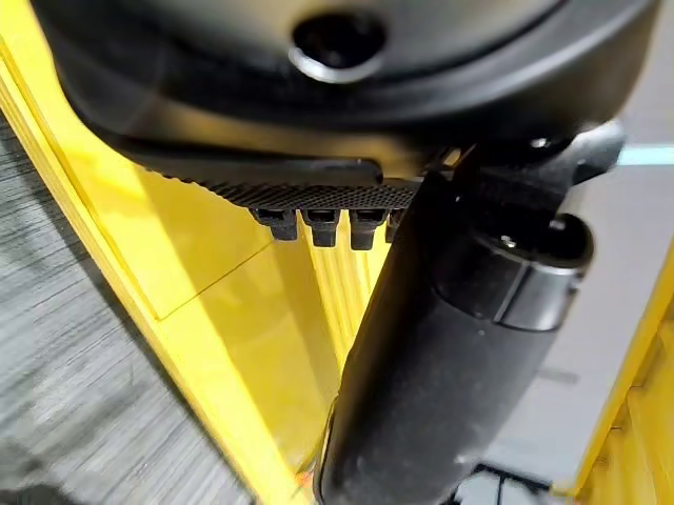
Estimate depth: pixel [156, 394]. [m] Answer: 0.746 meters
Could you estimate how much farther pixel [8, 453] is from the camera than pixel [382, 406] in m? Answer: 0.441 meters
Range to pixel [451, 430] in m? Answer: 0.075 meters
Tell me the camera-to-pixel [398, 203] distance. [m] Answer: 0.096 meters
